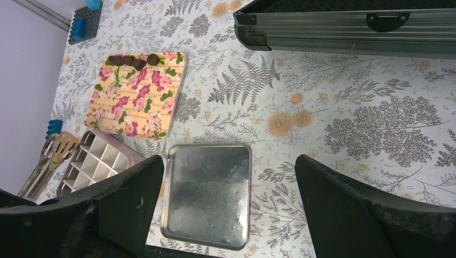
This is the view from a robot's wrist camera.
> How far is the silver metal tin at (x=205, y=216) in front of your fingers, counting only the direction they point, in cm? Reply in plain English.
The gripper's remaining advance to be level with the silver metal tin at (x=205, y=216) is 7.7 cm.
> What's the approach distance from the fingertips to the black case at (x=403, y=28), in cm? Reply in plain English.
The forward distance from the fingertips along the gripper's pointing direction to the black case at (x=403, y=28) is 12.9 cm.
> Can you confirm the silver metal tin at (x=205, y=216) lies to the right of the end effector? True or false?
False.
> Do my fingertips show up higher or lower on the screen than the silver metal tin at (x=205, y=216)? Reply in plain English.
In the photo, the fingertips appear higher than the silver metal tin at (x=205, y=216).
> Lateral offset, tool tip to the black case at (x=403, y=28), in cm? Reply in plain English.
Centering the tool tip on the black case at (x=403, y=28) calls for a sideways translation of 16.1 cm to the right.
